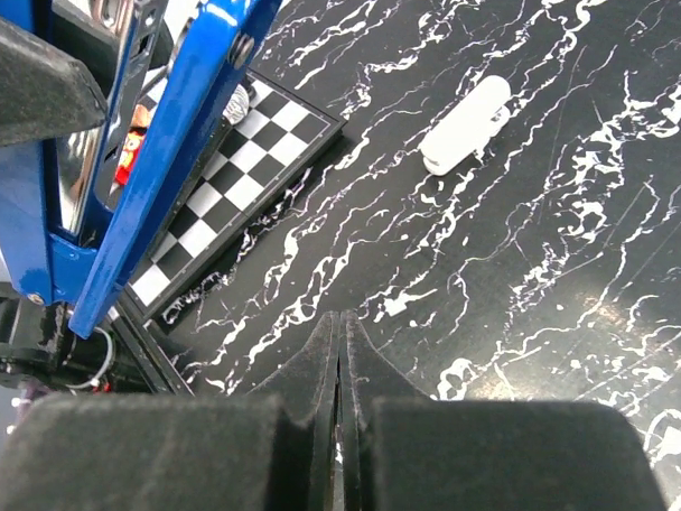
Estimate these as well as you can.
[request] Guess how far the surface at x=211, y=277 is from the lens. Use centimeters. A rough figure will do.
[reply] 49 centimeters.
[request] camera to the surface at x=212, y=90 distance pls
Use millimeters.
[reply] 92 millimeters.
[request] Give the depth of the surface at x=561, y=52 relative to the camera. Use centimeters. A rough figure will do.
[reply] 49 centimeters.
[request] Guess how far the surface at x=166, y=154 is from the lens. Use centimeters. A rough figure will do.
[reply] 10 centimeters.
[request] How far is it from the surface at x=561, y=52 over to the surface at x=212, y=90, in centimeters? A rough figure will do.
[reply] 52 centimeters.
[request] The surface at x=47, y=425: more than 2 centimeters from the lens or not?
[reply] Yep.
